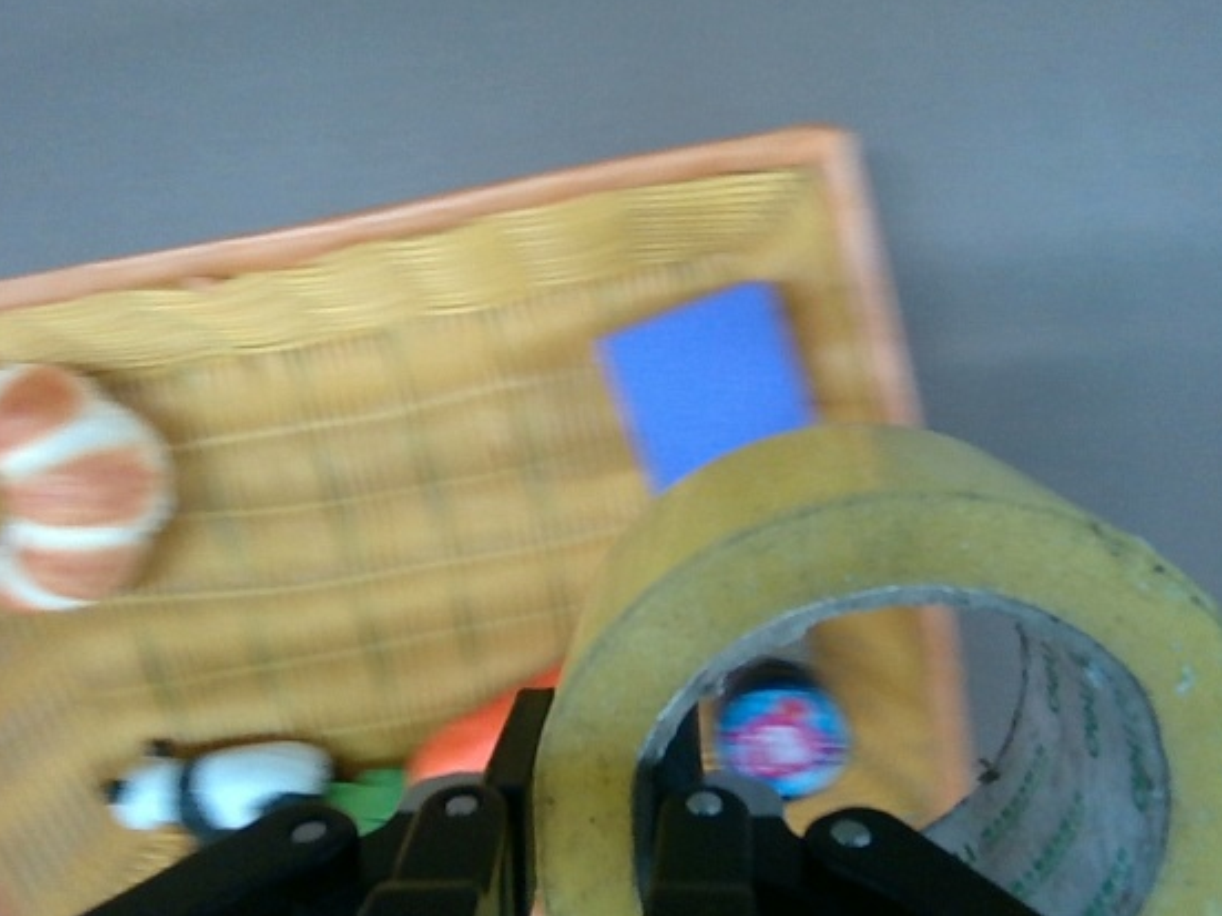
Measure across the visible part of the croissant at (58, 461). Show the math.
Physical span: about 9.5 cm
Edges: (44, 364), (80, 606)
Span in pixels = sqrt((80 - 44)^2 + (606 - 364)^2) = 245 px
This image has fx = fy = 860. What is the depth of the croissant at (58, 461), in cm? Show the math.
Distance from the camera = focal length * physical span / span in pixels = 860 * 9.5 / 245 = 33.3 cm
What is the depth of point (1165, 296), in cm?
36.6
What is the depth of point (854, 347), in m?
0.309
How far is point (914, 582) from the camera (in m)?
0.116
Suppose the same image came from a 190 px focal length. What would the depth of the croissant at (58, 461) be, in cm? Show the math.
Distance from the camera = focal length * physical span / span in pixels = 190 * 9.5 / 245 = 7.4 cm
